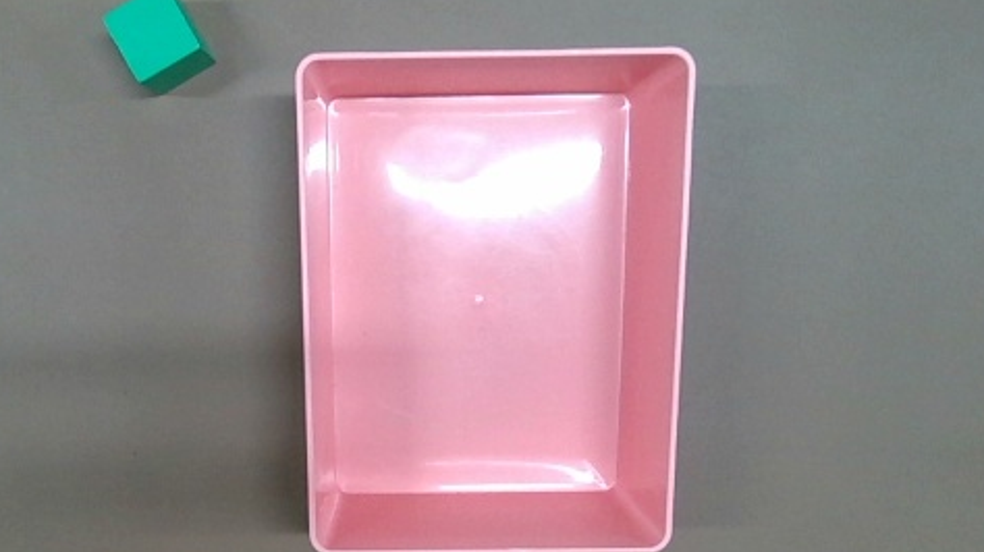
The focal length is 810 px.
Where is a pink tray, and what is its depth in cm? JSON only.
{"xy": [497, 198], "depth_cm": 58.8}
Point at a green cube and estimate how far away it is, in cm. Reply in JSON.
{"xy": [156, 38], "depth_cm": 52.8}
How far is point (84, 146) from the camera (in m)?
0.589
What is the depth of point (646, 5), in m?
0.559
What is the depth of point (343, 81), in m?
0.538
